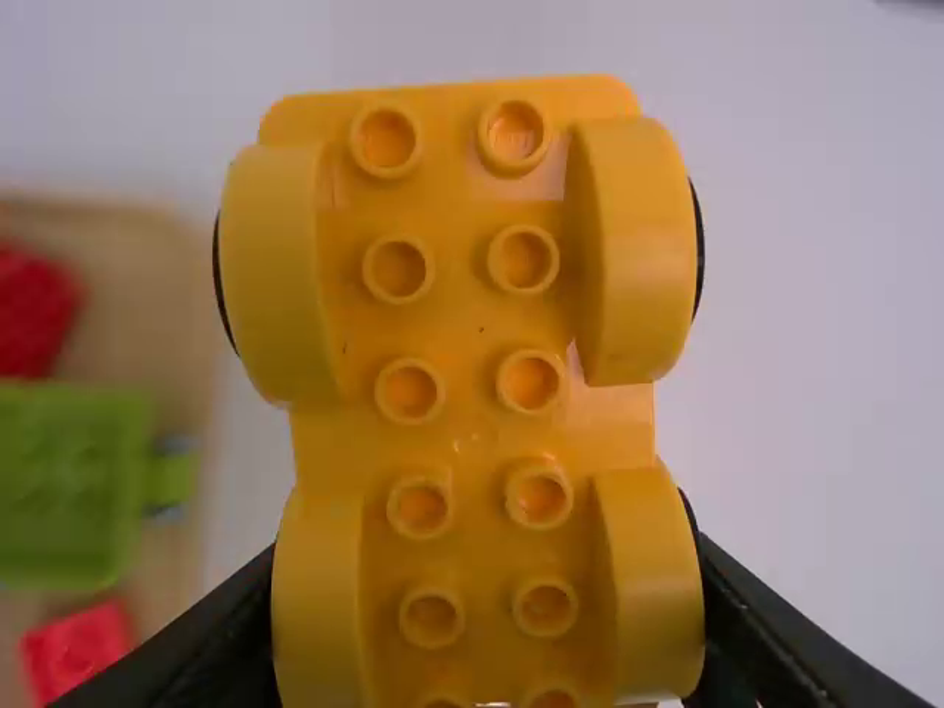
Prompt: If the robot picked up the green block at pixel column 67, row 480, which way would it have to carry it in the image to reach the red block at pixel column 75, row 649, down or up?
(1) down
(2) up
Response: 1

Prompt: To back off from the red block at pixel column 75, row 649, should the gripper slide right or left?
(1) right
(2) left
Response: 1

Prompt: For horizontal centring in the photo, must the green block at pixel column 67, row 480 travel left or right?
(1) left
(2) right
Response: 2

